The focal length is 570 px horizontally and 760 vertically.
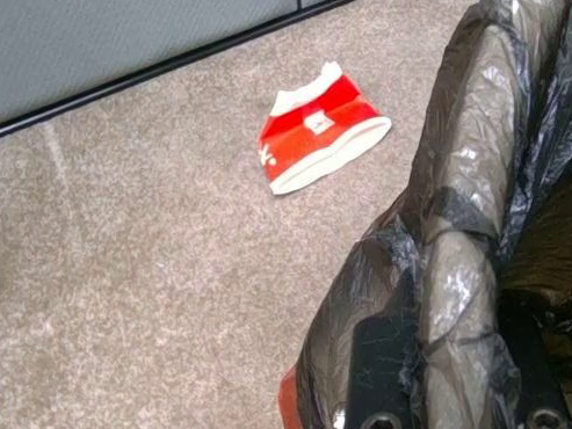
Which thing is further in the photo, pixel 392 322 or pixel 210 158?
pixel 210 158

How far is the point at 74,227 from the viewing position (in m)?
0.711

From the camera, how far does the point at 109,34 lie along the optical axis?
839mm

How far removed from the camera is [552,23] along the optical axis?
0.420 ft

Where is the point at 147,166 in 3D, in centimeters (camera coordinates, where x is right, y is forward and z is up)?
(-16.7, 76.1, 4.4)

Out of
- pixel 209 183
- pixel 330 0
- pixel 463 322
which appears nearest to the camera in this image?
pixel 463 322

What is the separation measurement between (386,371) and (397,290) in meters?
0.024

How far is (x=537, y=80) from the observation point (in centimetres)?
12.5

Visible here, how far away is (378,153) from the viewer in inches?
28.59

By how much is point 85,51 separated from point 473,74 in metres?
0.792

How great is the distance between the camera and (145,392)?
1.864 feet

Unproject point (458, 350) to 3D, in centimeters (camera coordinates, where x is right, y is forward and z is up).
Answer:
(3.2, 10.3, -1.9)

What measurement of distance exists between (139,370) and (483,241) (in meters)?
0.516

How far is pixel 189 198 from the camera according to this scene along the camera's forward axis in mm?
715

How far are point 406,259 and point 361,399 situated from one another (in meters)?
0.036

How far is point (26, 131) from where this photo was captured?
833mm

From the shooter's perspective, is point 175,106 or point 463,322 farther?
point 175,106

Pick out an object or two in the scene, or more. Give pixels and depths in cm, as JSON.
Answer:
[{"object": "dark bag", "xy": [485, 89], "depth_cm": 12.0}, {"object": "red-and-white carton", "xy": [320, 126], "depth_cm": 73.2}]
